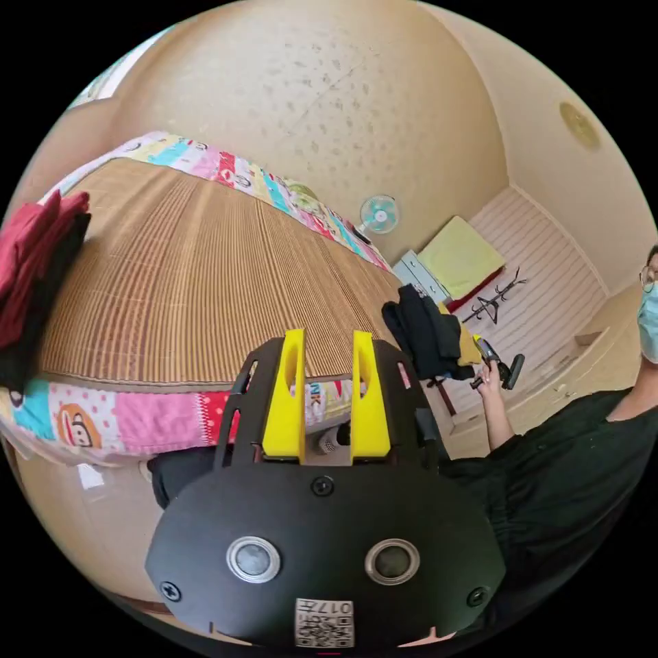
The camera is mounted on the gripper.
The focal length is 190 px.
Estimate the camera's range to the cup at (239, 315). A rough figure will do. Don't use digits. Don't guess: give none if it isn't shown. none
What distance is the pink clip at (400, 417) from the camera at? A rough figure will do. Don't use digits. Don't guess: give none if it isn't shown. none
Give the pixel coordinates of the mat. Don't guess: give none if it isn't shown. (198, 288)
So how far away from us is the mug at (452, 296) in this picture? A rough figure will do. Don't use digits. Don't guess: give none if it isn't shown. none
Between pixel (368, 290) and pixel (497, 284), what's closest to the camera? Pixel (368, 290)
